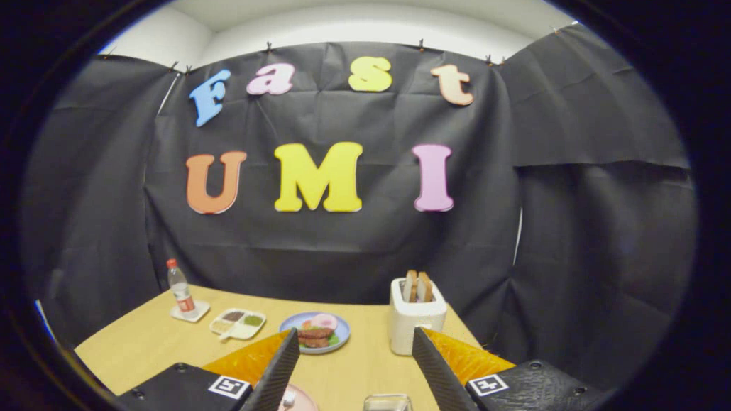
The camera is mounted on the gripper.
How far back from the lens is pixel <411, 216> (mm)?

891 millimeters

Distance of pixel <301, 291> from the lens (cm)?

85.5 centimeters

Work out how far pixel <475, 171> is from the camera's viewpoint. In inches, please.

34.7 inches

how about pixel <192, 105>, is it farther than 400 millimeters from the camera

Yes

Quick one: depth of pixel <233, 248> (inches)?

33.5 inches

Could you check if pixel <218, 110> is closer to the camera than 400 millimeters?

No

